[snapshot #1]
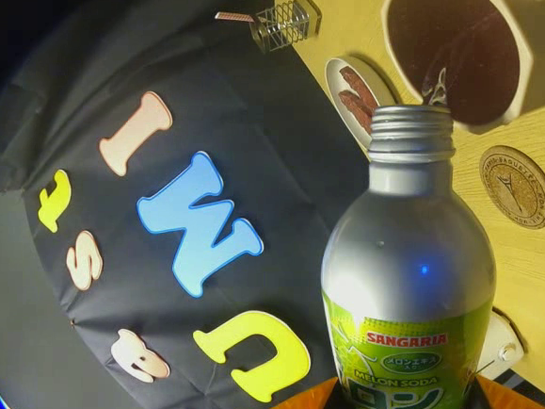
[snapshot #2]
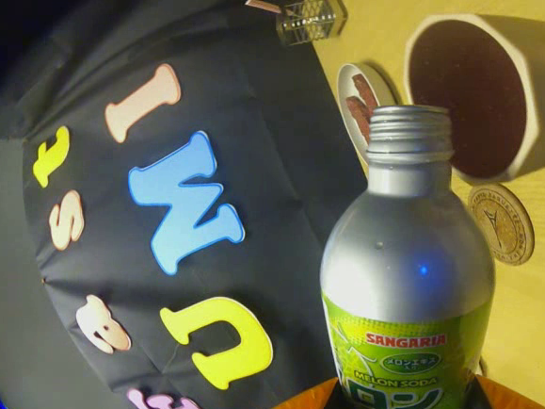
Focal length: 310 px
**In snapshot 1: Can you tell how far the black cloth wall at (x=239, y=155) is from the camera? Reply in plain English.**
Estimated at 83.6 centimetres.

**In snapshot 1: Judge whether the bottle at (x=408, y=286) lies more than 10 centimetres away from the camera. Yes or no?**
no

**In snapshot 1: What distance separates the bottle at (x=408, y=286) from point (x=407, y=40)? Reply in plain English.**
I get 13.0 centimetres.

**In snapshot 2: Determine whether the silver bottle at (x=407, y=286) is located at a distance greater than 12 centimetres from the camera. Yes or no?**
no

